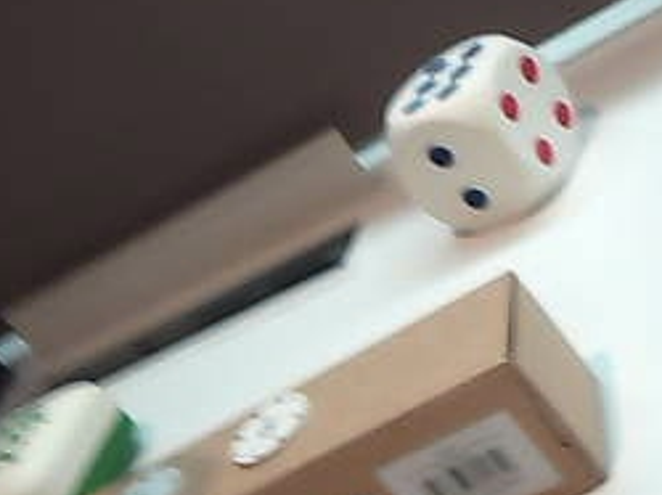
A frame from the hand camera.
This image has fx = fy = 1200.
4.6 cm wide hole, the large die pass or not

Nope.

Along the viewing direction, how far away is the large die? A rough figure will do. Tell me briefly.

Looks like 64 cm.

